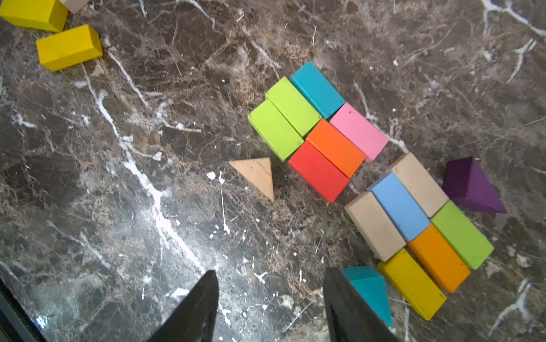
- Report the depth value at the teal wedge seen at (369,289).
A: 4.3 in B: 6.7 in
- B
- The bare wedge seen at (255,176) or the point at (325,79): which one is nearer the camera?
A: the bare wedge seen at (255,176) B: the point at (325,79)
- A
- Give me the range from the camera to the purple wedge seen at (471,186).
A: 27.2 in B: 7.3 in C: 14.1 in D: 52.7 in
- B
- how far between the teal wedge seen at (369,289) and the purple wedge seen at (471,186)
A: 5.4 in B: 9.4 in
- A
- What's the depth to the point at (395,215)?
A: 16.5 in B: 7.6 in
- B
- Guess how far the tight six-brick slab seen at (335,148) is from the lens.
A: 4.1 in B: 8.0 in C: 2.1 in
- B
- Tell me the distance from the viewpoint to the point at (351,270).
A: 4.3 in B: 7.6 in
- B
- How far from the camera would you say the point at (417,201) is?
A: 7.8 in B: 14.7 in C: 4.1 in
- A
